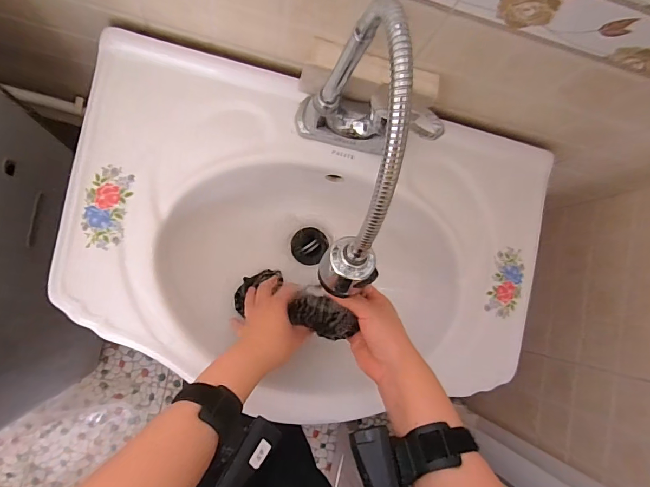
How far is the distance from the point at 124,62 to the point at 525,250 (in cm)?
55.4

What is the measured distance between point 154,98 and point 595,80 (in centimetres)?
48.5

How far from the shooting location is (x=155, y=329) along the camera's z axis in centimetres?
47.0

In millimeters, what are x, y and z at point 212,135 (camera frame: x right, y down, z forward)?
(-136, -129, 492)

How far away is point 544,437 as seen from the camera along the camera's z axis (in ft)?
2.540

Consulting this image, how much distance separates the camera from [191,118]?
0.482 m

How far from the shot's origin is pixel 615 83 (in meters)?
0.450

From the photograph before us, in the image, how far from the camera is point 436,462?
12.99 inches

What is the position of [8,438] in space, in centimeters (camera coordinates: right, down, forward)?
(-84.0, 52.0, 104.4)

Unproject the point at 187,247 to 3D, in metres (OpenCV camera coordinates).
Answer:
(-0.172, 0.006, 0.504)

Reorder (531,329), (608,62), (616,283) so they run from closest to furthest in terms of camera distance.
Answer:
(608,62)
(616,283)
(531,329)

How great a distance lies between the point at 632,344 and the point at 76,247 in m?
0.812

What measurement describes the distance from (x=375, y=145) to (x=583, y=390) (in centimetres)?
59.1

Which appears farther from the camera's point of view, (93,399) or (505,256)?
(93,399)

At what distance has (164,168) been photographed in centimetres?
48.3

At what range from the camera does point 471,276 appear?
55.8 cm

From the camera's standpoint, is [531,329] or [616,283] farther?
[531,329]

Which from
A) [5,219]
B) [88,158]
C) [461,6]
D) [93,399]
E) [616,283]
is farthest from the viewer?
[93,399]

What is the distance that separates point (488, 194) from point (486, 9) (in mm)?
256

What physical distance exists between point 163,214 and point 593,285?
747 millimetres

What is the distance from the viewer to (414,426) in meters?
0.350

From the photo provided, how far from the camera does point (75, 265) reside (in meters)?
0.454

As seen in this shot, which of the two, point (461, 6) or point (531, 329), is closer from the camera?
point (461, 6)
